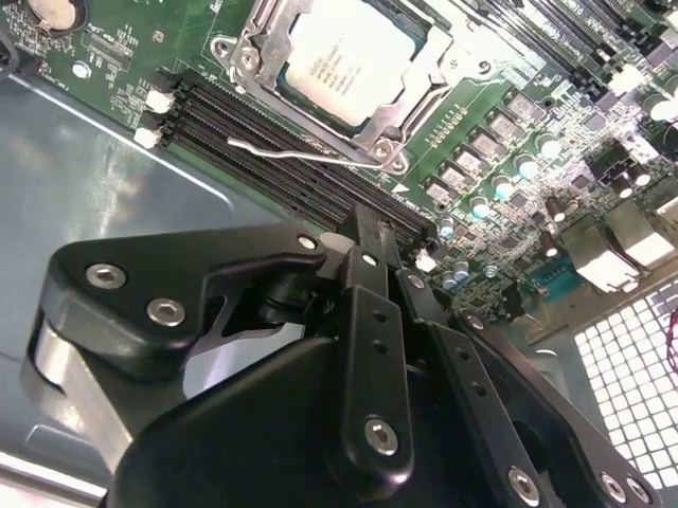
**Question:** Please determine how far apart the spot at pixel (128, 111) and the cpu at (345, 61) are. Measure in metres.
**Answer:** Around 0.112 m

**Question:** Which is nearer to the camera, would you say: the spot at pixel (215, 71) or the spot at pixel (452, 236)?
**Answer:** The spot at pixel (215, 71)

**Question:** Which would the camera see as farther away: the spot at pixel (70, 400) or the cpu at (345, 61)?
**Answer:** The cpu at (345, 61)

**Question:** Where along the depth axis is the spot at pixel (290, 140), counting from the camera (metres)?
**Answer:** Around 0.202 m

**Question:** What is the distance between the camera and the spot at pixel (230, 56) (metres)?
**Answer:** Around 0.180 m

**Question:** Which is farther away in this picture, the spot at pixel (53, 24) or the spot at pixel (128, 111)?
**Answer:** The spot at pixel (128, 111)

